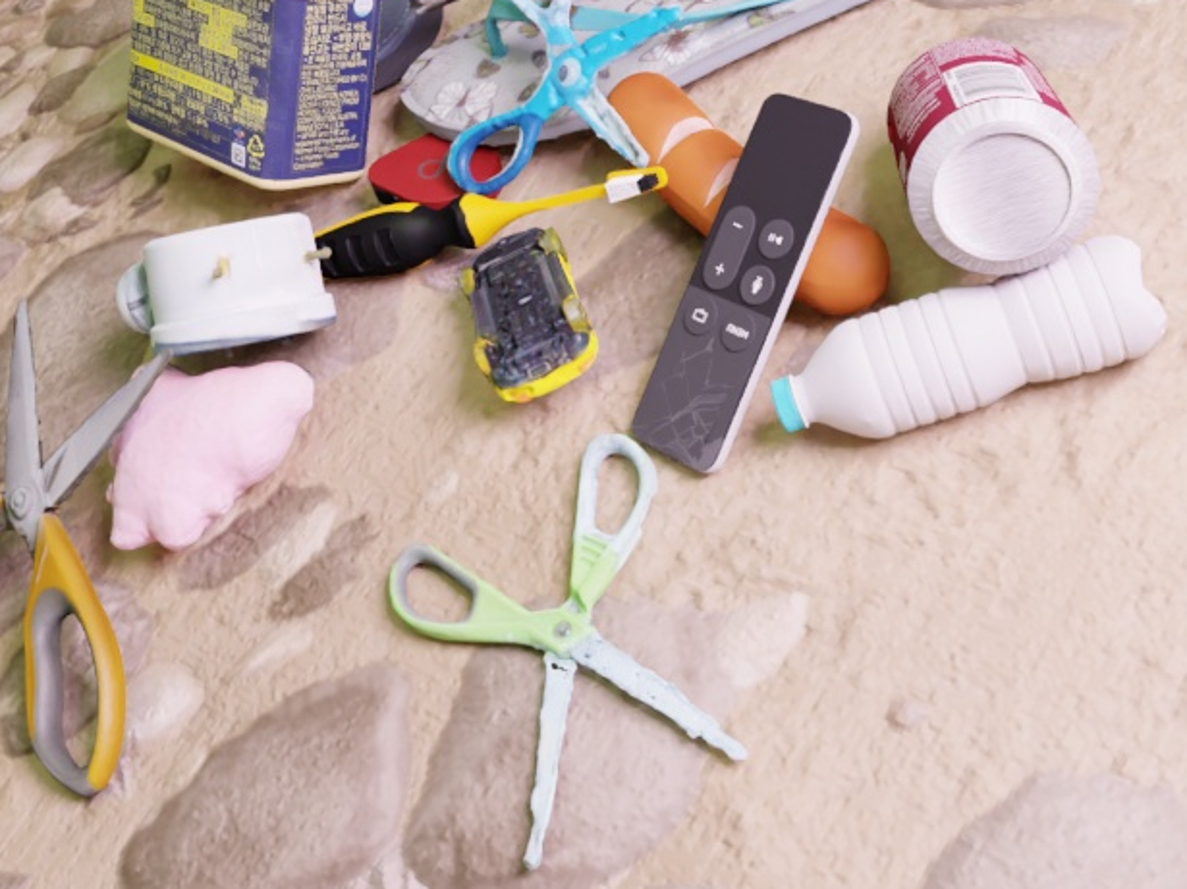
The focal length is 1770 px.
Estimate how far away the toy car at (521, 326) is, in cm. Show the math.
Edge pixels: (497, 240), (553, 392)
Physical size parallel to the image plane ≈ 6.8 cm
Apparent size = √((553 - 497)² + (392 - 240)²) = 162 px
Depth = focal length × physical size / apparent size = 1770 × 6.8 / 162 = 74.3 cm
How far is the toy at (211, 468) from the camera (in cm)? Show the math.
Edge pixels: (113, 547), (296, 364)
Physical size parallel to the image plane ≈ 11.1 cm
Apparent size = √((296 - 113)² + (547 - 364)²) = 259 px
Depth = focal length × physical size / apparent size = 1770 × 11.1 / 259 = 75.9 cm
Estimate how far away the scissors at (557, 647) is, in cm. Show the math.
Edge pixels: (584, 449), (743, 759)
Physical size parallel to the image plane ≈ 12.8 cm
Apparent size = √((743 - 584)² + (759 - 449)²) = 348 px
Depth = focal length × physical size / apparent size = 1770 × 12.8 / 348 = 65.1 cm
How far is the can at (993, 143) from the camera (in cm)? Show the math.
Edge pixels: (990, 39), (990, 278)
Physical size parallel to the image plane ≈ 8.8 cm
Apparent size = 278 - 39 = 239 px
Depth = focal length × physical size / apparent size = 1770 × 8.8 / 239 = 65.2 cm
